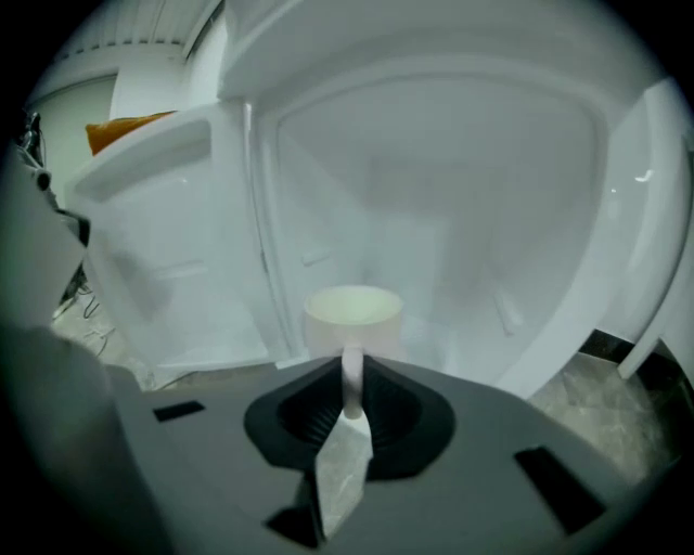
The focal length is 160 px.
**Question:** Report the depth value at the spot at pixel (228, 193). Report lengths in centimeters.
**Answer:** Estimated at 12.9 centimeters.

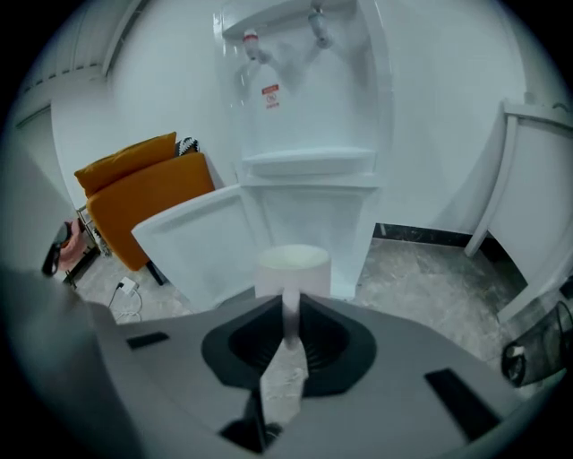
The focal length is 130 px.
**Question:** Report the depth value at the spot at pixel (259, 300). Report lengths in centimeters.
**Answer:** Estimated at 9.5 centimeters.

